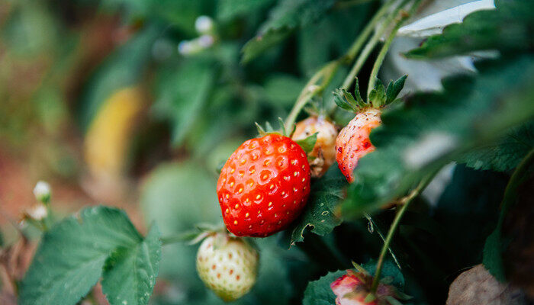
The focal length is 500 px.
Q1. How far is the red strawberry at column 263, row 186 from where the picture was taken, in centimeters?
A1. It's roughly 15.4 cm from the lens.

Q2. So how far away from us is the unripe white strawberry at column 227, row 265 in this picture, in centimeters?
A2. The depth is 17.3 cm.

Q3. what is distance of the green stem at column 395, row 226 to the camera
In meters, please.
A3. About 0.137 m.

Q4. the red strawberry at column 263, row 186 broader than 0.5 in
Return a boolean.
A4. True

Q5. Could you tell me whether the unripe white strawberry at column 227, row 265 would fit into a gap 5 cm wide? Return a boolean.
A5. True

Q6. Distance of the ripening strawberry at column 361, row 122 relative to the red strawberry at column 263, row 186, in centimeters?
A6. Somewhere around 3.6 cm.

